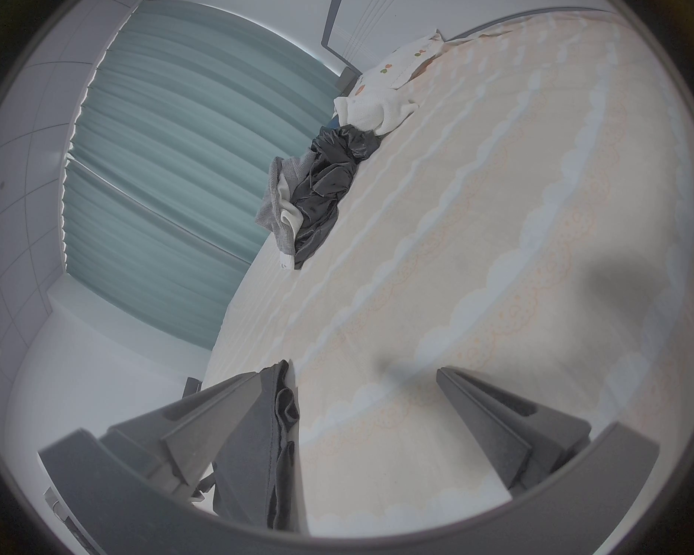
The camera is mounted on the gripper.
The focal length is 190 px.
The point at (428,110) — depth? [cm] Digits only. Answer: 23.6
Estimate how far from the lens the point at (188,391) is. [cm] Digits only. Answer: 165.2
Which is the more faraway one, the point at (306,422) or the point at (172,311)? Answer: point at (172,311)
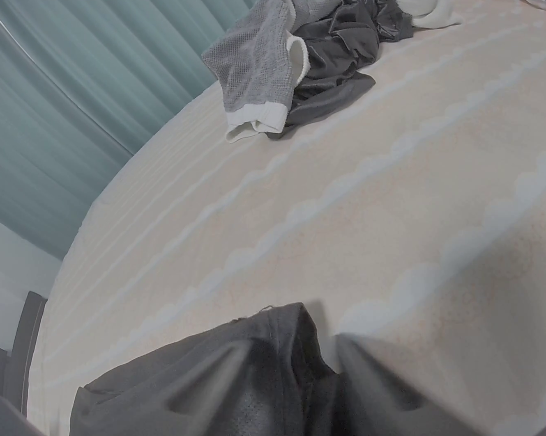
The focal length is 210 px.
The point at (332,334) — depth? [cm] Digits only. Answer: 8.6
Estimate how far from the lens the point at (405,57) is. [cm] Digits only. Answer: 19.7
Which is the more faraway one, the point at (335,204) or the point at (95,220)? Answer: point at (95,220)
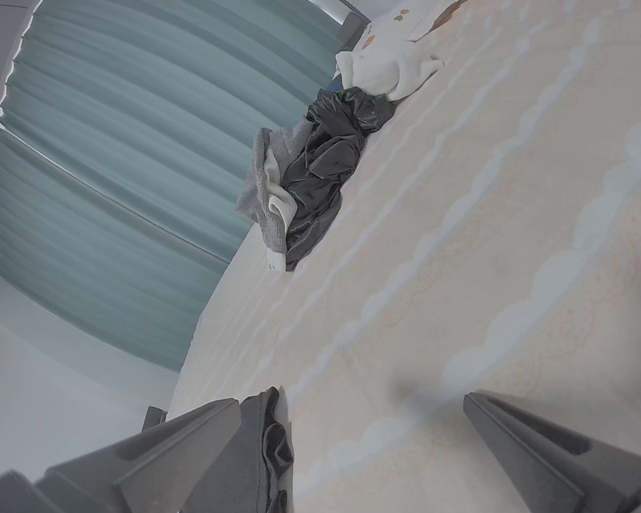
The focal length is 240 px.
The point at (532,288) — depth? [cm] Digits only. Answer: 7.9
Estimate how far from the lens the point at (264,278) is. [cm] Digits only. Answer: 47.1
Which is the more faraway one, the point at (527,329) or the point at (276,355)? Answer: point at (276,355)
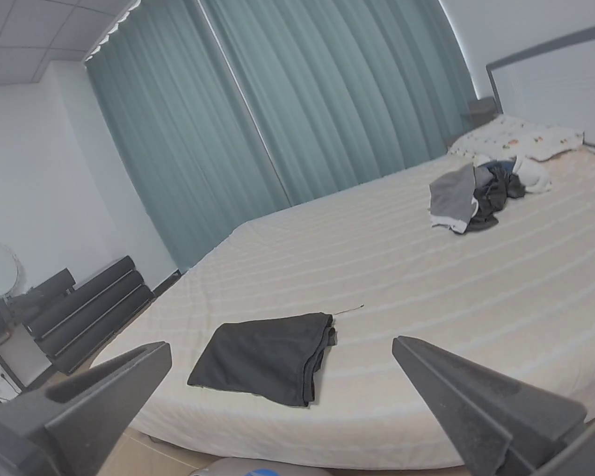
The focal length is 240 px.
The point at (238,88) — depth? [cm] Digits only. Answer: 173.8
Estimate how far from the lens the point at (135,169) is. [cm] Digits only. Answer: 226.0
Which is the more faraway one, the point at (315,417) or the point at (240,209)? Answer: point at (240,209)
